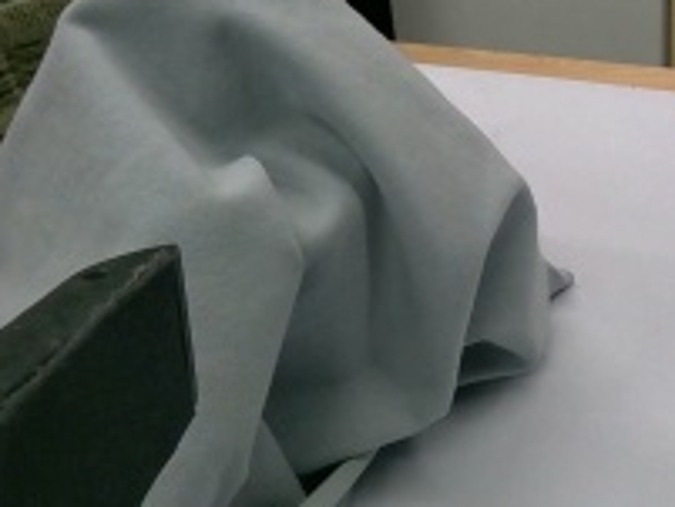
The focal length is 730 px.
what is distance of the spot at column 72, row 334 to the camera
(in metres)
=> about 0.078 metres
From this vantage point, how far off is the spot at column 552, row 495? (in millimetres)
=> about 210 millimetres
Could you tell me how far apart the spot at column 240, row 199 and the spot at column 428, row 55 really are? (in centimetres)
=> about 46.0 centimetres
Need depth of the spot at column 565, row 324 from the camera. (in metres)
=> about 0.272 metres
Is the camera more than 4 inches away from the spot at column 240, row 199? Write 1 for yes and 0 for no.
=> 1
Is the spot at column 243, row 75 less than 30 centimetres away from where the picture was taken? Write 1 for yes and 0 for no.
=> 1
